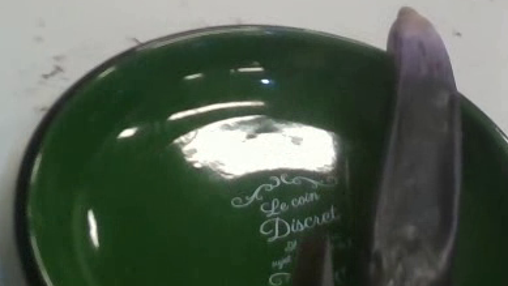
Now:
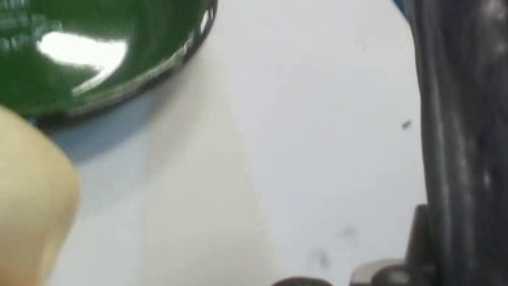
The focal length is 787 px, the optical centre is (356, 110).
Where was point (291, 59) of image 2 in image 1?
out of view
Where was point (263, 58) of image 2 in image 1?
out of view
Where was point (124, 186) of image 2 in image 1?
out of view
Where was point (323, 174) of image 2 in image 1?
out of view
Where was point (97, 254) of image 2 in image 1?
out of view
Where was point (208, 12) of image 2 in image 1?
out of view
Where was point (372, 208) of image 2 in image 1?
out of view
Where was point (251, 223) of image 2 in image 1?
out of view
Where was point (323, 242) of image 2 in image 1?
out of view
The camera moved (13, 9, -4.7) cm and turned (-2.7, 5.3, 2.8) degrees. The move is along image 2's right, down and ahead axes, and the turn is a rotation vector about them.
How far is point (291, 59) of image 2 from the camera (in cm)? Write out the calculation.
In image 1: out of view, so can't triangulate
Depth by eye ≈ 44.2 cm
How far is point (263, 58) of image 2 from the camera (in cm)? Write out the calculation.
In image 1: out of view, so can't triangulate
Depth by eye ≈ 43.6 cm
